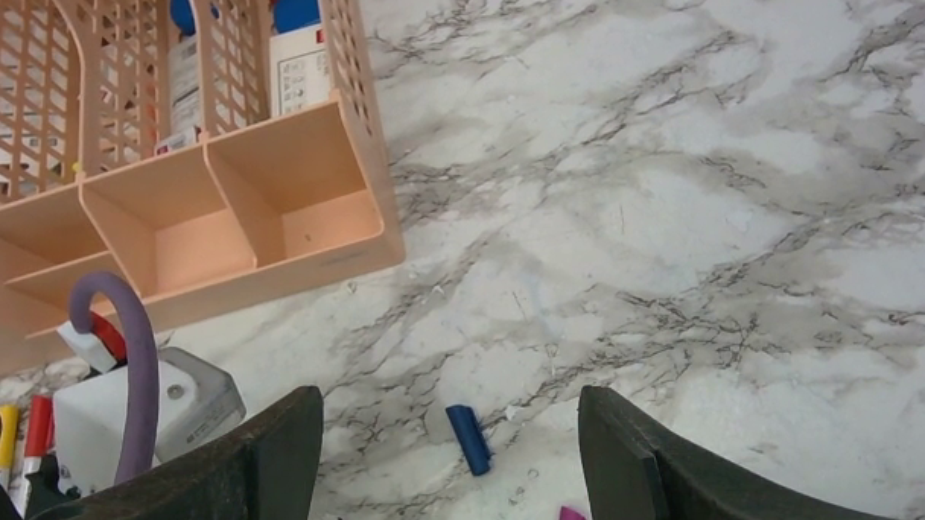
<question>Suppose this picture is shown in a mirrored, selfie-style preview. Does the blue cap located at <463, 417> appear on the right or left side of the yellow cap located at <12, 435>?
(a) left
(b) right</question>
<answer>a</answer>
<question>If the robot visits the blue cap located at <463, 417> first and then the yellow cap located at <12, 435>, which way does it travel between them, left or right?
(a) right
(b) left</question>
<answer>b</answer>
